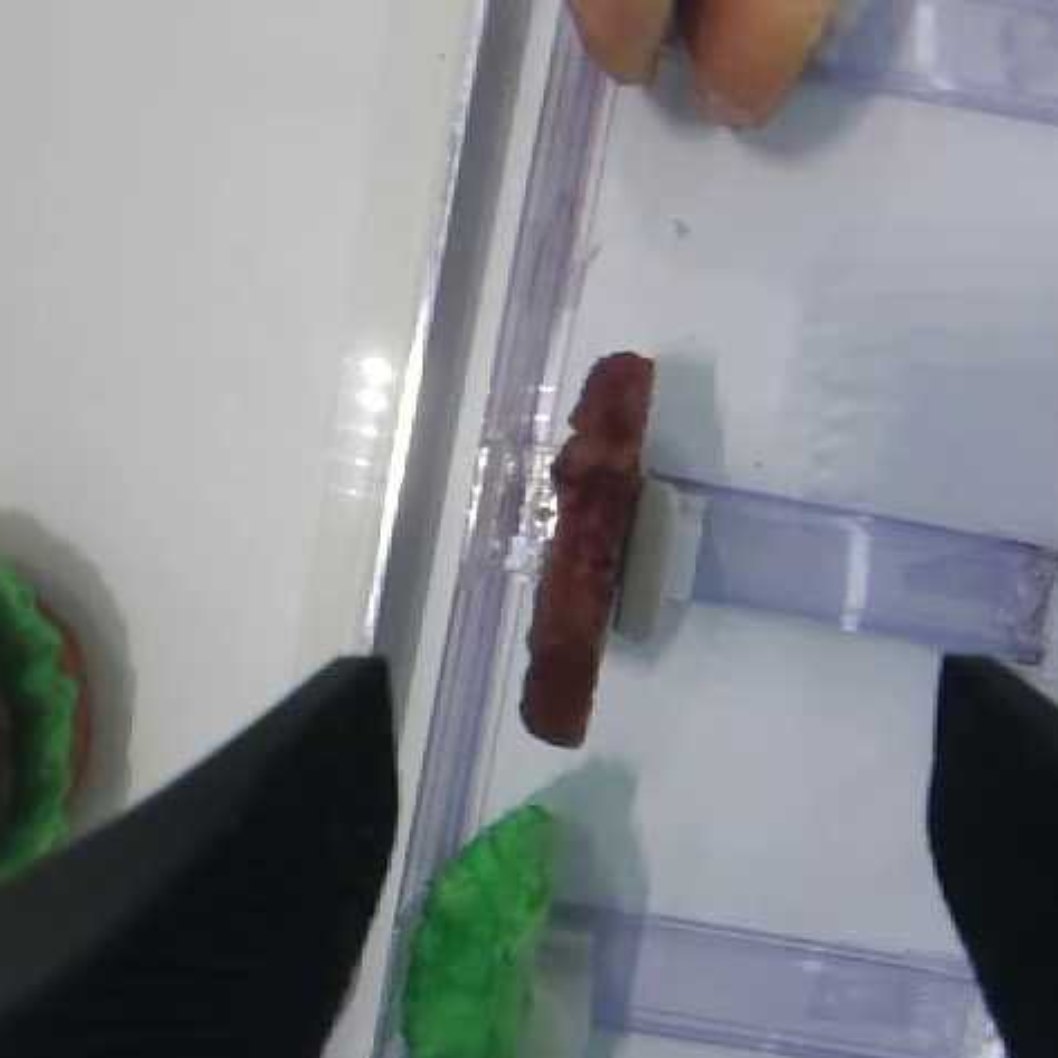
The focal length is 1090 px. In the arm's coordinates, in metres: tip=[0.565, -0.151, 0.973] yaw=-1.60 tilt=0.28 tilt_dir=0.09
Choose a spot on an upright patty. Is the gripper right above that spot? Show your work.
Upright patty: at (582, 582)
Spot straight below the gripper: (678, 547)
Offset right in the picture ≈ -0.018 m
Offset up in the picture ≈ 0.000 m
Picture right, in the arm's axes = (cos(yaw), sin(yaw)) = (cos(-1.60), sin(-1.60)) = (-0.029, -1.000)
Picture up, in the arm's axes = (-sin(yaw), cos(yaw)) = (1.000, -0.029)
Move = offset right × picture right + offset up × picture up = -0.018 × (-0.029, -1.000) + 0.000 × (1.000, -0.029) = (0.001, 0.018) m
New position = tip + move = (0.565, -0.151) + (0.001, 0.018) = (0.566, -0.133) m
Length of the move = √(0.001² + 0.018²) = 0.018 m
Lined up (within 0.02 m)? 0.018 < 0.02, so yes
